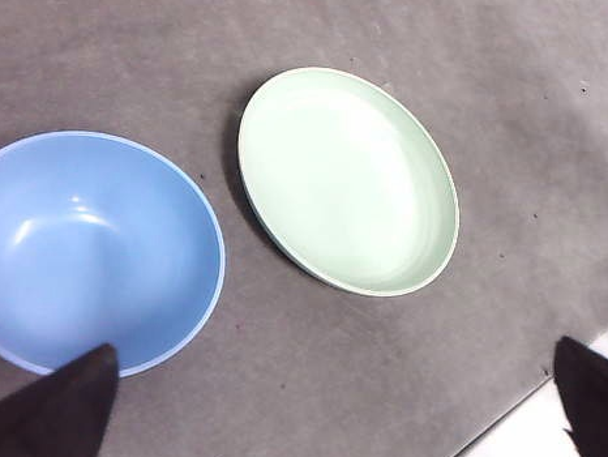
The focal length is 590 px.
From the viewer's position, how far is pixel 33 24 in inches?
16.16

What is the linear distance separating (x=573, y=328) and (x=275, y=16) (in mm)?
395

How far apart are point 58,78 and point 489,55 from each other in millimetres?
474

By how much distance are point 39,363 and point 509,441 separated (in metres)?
0.341

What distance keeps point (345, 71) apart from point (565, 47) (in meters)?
0.395

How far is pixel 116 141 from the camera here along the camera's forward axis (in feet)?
1.138

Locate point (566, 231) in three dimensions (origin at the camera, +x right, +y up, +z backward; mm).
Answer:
(272, -3, -600)

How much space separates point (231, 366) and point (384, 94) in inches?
10.57

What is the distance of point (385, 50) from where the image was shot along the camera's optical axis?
0.582 metres

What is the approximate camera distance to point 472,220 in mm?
540

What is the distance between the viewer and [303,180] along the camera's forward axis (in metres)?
0.453

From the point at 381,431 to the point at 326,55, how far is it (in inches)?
12.88

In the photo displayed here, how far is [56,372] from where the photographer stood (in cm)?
11.1

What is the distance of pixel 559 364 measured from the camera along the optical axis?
117 mm

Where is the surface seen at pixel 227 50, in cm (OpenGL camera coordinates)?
(-6.2, 14.5, -48.3)

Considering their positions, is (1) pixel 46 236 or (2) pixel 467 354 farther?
(2) pixel 467 354

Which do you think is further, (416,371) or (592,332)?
(592,332)

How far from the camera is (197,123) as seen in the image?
43.9cm

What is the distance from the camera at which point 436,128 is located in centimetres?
57.0

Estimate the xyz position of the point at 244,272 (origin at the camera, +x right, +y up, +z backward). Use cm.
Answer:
(-4.0, -3.0, -40.7)

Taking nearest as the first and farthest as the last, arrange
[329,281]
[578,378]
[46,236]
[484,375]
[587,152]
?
[578,378] → [46,236] → [329,281] → [484,375] → [587,152]

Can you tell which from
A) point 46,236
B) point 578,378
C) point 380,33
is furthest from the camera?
point 380,33

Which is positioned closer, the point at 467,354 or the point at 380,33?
the point at 467,354
